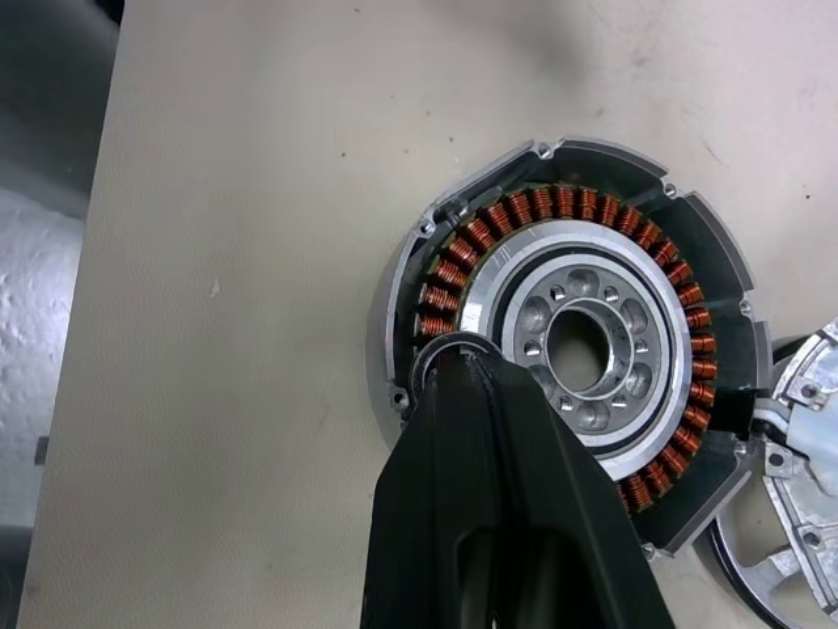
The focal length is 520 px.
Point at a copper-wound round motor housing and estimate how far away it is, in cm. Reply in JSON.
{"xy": [571, 236], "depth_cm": 12.2}
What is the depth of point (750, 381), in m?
0.124
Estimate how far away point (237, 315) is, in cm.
11.7
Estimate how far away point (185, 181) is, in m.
0.116
